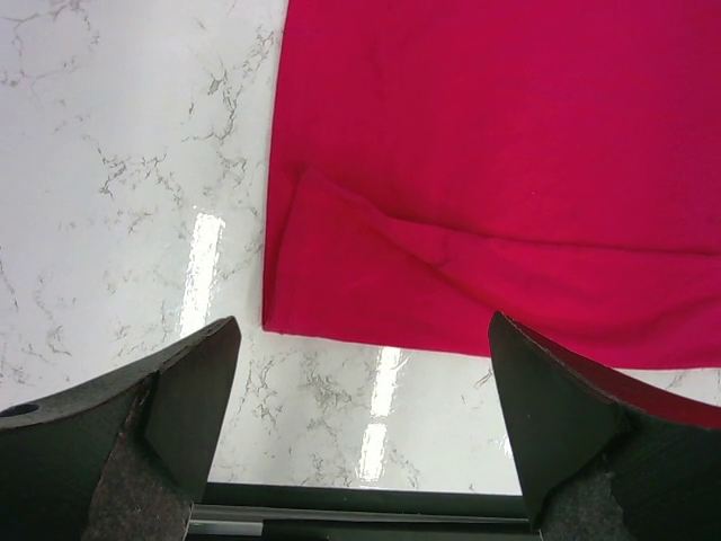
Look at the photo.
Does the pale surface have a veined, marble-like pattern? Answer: Yes, it has thin grey veins running through it.
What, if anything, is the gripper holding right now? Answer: The gripper isn't holding anything.
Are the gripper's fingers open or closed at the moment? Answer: Open, spread wide apart
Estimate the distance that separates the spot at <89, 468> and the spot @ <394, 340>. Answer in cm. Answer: 27.1 cm.
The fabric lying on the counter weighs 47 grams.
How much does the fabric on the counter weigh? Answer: 47 grams
